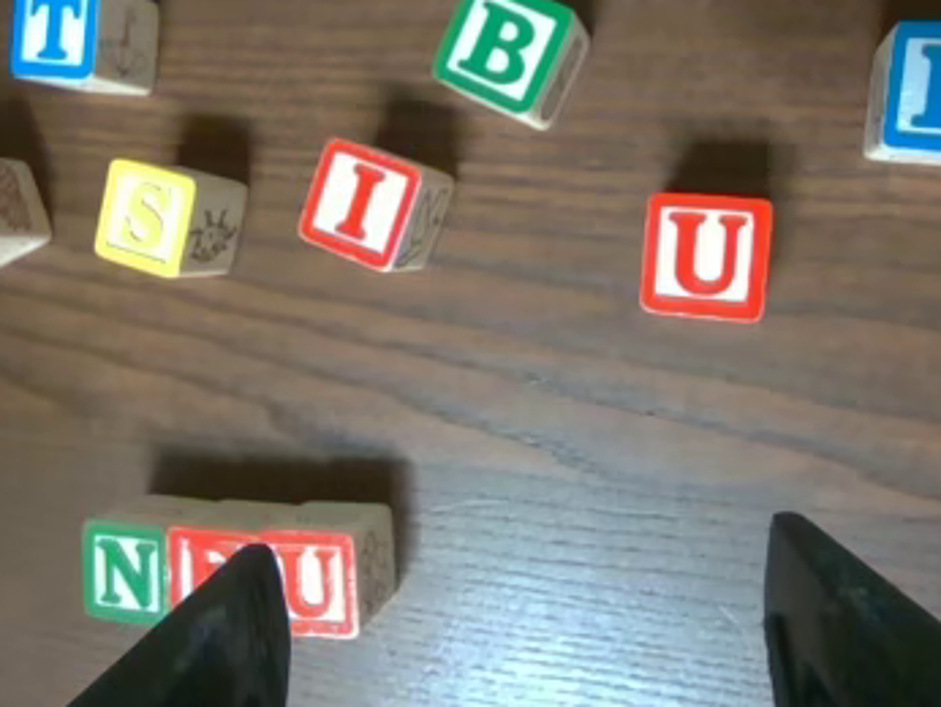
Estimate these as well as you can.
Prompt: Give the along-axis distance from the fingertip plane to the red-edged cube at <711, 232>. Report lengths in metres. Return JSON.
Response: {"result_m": 0.133}

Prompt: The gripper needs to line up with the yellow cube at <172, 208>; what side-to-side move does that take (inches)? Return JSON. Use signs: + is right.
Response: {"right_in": -3.8}

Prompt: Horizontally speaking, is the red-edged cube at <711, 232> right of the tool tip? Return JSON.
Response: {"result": true}

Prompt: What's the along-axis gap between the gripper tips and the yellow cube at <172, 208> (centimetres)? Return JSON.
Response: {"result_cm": 17.1}

